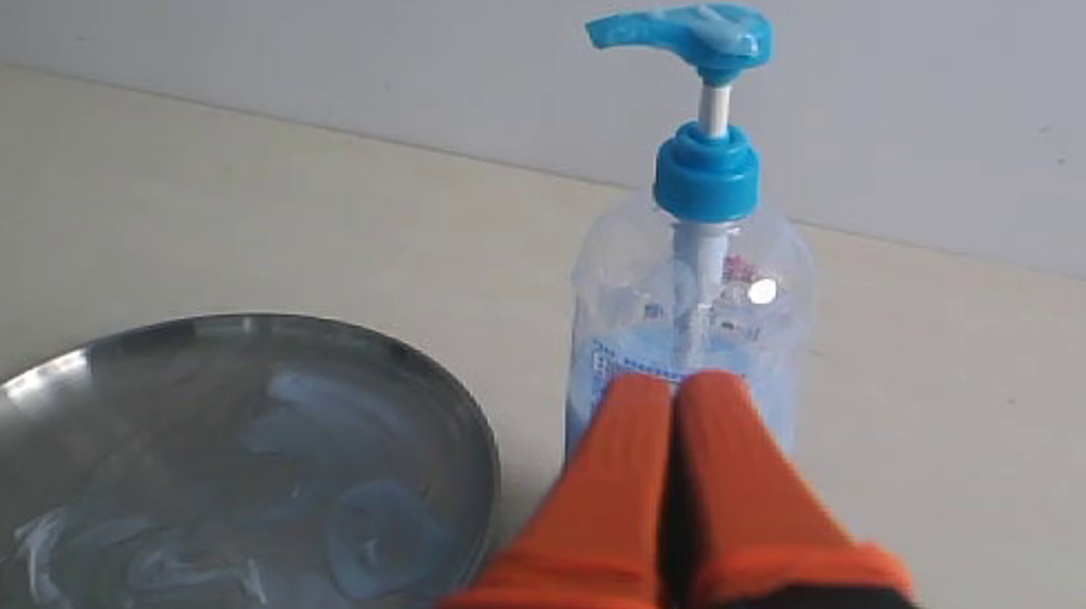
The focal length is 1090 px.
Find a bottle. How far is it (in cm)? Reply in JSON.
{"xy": [694, 280], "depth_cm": 36.4}
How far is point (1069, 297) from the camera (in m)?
0.70
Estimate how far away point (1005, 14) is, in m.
0.64
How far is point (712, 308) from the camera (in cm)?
36.1
